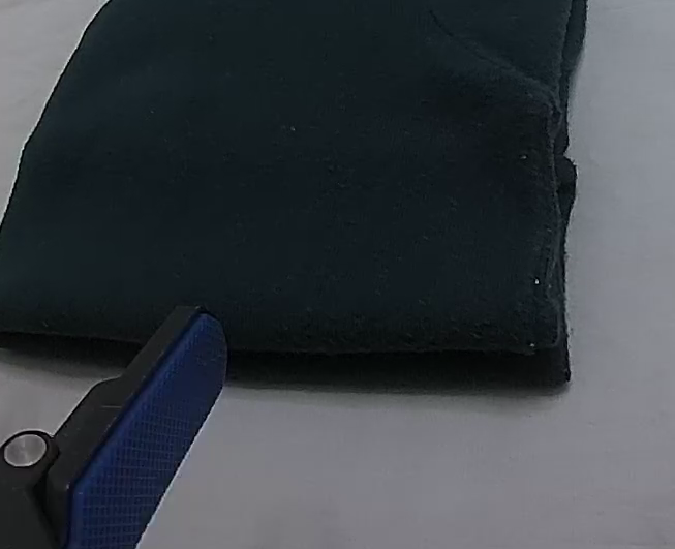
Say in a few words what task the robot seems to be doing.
Handling or folding cloth

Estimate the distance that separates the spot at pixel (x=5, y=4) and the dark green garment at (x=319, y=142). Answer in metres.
About 0.353 m

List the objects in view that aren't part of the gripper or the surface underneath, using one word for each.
Garment

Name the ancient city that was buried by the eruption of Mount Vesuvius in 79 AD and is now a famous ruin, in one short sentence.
The city was Pompeii.

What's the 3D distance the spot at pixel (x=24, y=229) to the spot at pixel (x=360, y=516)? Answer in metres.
About 0.168 m

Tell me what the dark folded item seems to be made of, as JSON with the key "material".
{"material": "fabric"}

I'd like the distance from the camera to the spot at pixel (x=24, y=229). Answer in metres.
About 0.238 m

